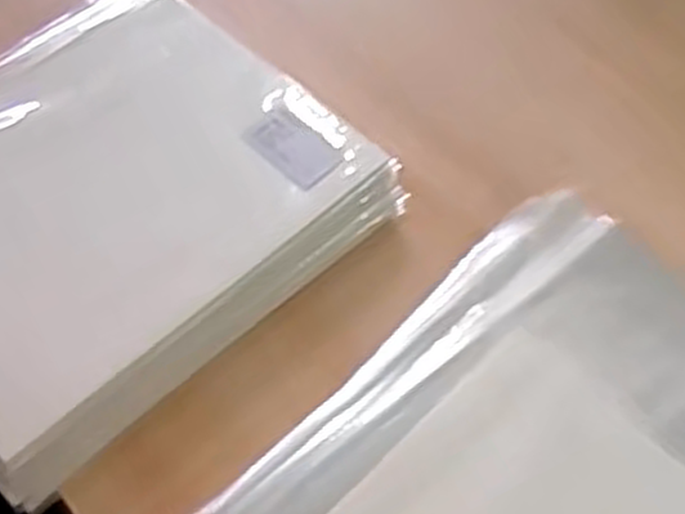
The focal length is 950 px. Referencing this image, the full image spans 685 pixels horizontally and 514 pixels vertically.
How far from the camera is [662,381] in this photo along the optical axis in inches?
21.66

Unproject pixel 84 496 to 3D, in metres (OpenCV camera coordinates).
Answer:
(-0.141, 0.130, 0.501)

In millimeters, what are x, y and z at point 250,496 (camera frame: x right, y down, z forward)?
(-50, 126, 501)

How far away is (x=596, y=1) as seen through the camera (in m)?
0.866

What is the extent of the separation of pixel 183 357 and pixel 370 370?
0.108 meters

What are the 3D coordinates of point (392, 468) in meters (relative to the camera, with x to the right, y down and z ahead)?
(0.023, 0.111, 0.515)

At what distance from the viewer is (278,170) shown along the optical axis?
1.945ft

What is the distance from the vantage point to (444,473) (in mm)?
511

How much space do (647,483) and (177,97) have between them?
1.169 ft

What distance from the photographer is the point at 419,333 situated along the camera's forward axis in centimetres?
57.3

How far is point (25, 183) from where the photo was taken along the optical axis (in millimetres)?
587

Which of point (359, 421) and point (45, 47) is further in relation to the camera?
point (45, 47)

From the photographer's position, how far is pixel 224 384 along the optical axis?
1.795ft

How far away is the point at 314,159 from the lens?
596 mm

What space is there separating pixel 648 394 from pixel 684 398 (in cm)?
1.9

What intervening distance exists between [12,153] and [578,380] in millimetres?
368

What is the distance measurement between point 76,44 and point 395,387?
317mm

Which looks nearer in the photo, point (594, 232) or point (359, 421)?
point (359, 421)

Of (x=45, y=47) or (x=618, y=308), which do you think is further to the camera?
(x=45, y=47)

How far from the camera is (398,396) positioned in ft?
1.796

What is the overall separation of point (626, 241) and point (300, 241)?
0.641ft
